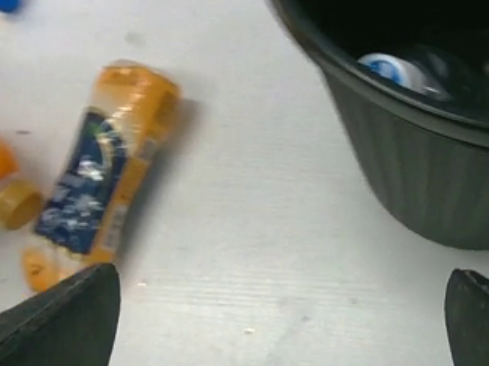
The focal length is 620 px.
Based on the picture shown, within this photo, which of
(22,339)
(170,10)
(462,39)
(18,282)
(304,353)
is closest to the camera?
(22,339)

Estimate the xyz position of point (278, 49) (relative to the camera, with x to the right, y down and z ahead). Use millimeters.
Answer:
(29, -113, 523)

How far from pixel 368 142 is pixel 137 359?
0.865 ft

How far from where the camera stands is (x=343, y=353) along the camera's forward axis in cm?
43.0

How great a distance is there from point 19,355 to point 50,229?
1.232 ft

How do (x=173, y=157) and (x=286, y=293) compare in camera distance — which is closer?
(x=286, y=293)

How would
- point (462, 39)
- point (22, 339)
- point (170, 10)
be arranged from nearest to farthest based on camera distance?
1. point (22, 339)
2. point (462, 39)
3. point (170, 10)

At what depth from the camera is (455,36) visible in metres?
0.470

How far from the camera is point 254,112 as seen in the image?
509 mm

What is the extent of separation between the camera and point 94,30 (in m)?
0.576

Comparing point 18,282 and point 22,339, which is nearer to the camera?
point 22,339

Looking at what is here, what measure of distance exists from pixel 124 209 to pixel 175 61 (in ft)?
0.481

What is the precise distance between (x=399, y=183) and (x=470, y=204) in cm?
4.3

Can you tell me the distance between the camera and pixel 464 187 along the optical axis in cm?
27.5

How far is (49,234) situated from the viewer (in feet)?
1.494

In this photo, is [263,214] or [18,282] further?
[18,282]

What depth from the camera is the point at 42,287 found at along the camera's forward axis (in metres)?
0.454

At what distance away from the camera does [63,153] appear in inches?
21.28

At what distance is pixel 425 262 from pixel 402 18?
0.178 meters

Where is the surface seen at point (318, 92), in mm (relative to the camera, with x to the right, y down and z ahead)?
(61, -73, 501)

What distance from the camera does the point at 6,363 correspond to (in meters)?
0.092

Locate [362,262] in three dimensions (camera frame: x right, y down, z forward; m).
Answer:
(0.087, 0.059, 0.447)

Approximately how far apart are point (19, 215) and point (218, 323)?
18.1cm
